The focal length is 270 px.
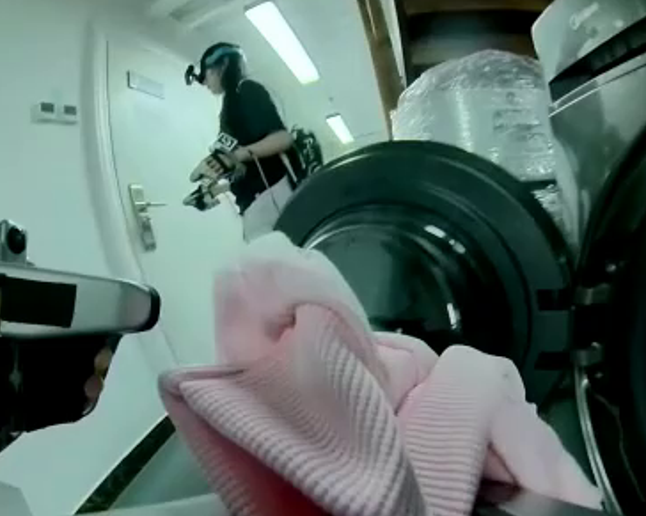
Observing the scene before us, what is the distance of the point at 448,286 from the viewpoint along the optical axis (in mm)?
236

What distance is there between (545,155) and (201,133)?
1949 millimetres

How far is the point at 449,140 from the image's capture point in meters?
0.732

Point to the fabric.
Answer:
(357, 444)

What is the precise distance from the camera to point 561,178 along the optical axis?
256 mm

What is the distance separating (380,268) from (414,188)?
98mm

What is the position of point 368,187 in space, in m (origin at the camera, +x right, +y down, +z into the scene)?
(0.050, -0.083, 0.317)

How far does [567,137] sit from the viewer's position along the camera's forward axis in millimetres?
234

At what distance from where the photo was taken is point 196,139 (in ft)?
5.832

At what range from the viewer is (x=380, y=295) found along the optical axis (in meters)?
0.270

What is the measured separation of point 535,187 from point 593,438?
67.8cm

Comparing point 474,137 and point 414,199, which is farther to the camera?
point 474,137

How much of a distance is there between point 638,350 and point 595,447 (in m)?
0.158

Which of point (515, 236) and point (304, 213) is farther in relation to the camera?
point (304, 213)

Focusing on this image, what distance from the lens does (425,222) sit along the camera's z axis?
27.7 cm

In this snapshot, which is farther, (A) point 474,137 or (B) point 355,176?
(A) point 474,137

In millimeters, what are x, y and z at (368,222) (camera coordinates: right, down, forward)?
(48, -39, 296)

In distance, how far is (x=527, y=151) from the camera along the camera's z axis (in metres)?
0.626
